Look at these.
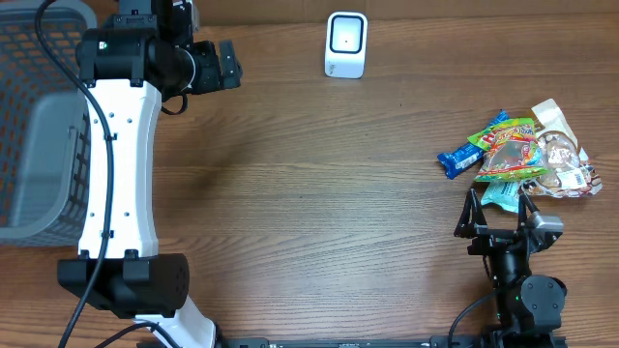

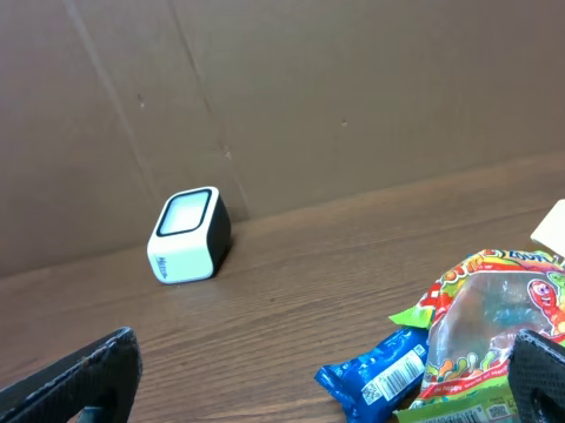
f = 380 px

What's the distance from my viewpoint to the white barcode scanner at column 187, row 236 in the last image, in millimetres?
approximately 500 mm

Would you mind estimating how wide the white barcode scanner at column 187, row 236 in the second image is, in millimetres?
approximately 112 mm

